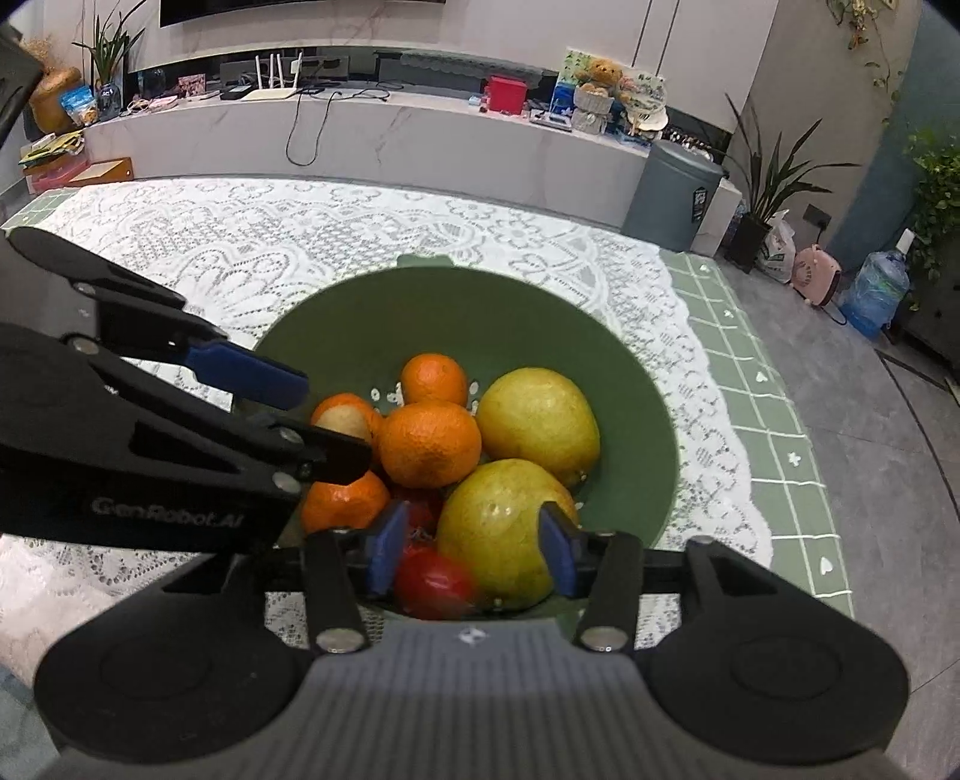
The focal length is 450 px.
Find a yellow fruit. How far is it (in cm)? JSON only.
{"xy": [534, 415], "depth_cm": 22.0}
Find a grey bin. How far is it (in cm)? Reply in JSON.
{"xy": [678, 185], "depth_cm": 114.7}
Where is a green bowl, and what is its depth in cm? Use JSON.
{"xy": [351, 336], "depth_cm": 24.4}
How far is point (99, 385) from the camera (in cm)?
7.0
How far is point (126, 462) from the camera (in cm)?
5.9
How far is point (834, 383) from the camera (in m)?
1.18
